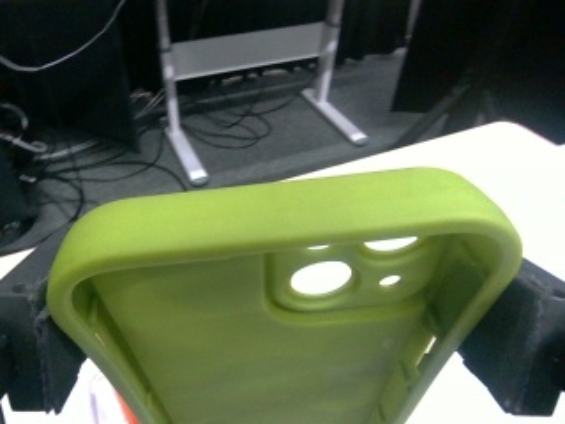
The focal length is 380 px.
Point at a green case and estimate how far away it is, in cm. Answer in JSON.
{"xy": [200, 302], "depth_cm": 7.6}
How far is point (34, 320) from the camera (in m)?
0.067
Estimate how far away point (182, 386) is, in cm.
9.7
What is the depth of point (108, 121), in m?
1.427
